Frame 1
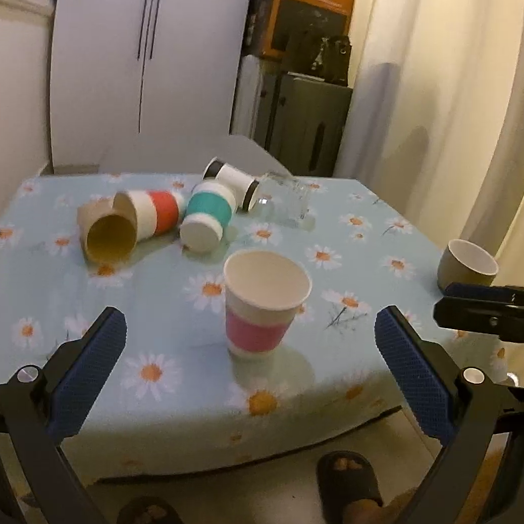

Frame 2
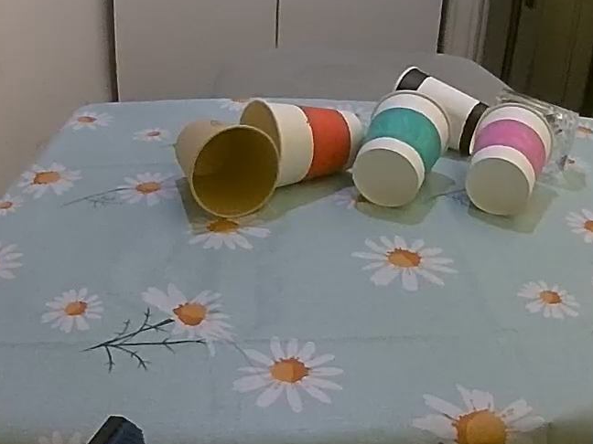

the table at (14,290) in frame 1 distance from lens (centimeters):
28.5
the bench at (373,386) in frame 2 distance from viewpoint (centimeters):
28.7
